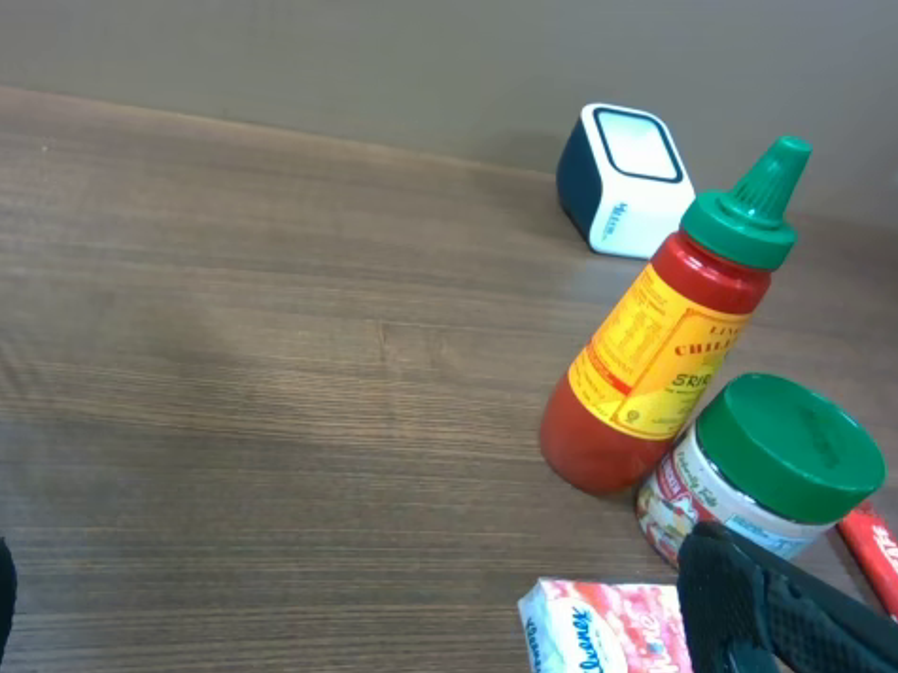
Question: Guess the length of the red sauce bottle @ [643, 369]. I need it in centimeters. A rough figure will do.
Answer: 18 centimeters

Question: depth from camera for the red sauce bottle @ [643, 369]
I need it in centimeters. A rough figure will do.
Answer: 27 centimeters

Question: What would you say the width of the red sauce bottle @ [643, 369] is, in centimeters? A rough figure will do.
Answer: 5 centimeters

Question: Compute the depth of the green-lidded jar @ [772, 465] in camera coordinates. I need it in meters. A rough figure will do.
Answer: 0.24 meters

